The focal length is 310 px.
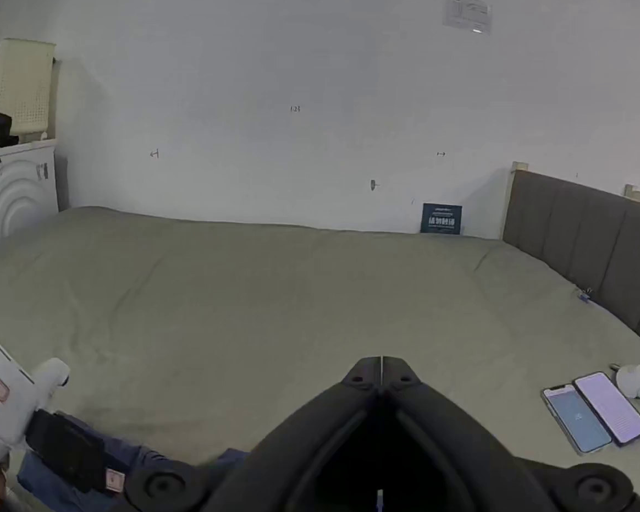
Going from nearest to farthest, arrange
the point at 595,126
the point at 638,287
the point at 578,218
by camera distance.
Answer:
the point at 638,287 < the point at 578,218 < the point at 595,126

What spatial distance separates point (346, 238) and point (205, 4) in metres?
1.16

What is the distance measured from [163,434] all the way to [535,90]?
1.62 meters

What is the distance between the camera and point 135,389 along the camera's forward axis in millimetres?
410

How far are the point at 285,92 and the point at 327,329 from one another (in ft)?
3.11

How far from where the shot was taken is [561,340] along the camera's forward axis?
19.47 inches

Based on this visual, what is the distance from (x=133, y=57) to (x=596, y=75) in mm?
2226

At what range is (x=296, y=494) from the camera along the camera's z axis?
0.05 m

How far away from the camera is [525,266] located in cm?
81.1

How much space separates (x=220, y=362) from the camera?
0.49 metres

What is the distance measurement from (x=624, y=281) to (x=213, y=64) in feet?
5.13

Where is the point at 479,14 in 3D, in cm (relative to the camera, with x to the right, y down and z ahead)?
(62.2, -101.2, 91.3)

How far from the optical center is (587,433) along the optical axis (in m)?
0.30

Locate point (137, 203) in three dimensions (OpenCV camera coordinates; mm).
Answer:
(-869, -220, 1326)

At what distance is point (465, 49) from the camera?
98.4 centimetres

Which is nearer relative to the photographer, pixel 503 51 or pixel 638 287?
pixel 638 287

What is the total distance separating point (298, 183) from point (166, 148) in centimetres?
61.7

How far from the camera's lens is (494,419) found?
0.37 metres

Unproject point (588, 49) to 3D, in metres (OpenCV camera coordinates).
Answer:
(1.250, -0.989, 0.874)

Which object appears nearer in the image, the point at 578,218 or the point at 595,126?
the point at 578,218

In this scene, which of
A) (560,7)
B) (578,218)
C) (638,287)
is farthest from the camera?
(560,7)

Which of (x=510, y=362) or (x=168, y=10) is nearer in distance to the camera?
(x=510, y=362)

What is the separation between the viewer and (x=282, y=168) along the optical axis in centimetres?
122.5
